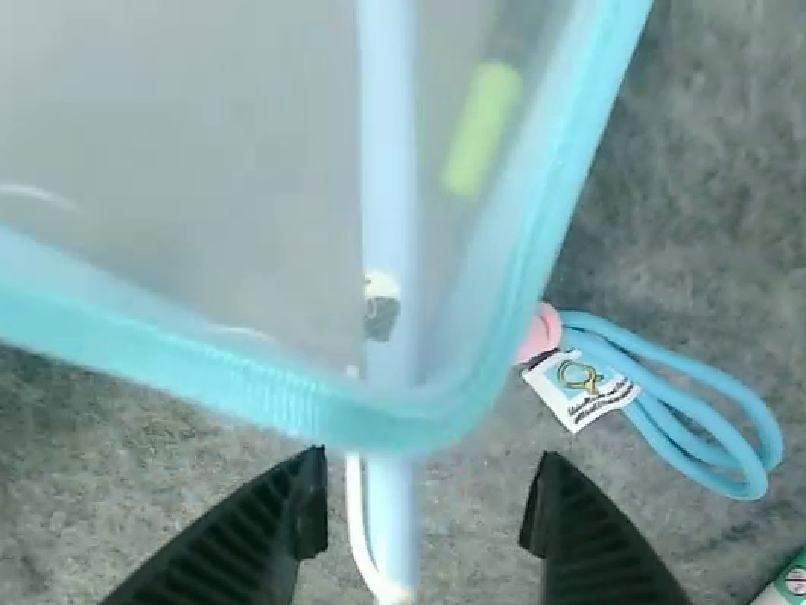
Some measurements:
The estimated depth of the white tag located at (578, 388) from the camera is 22.1 centimetres.
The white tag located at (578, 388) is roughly 2.2 centimetres across.
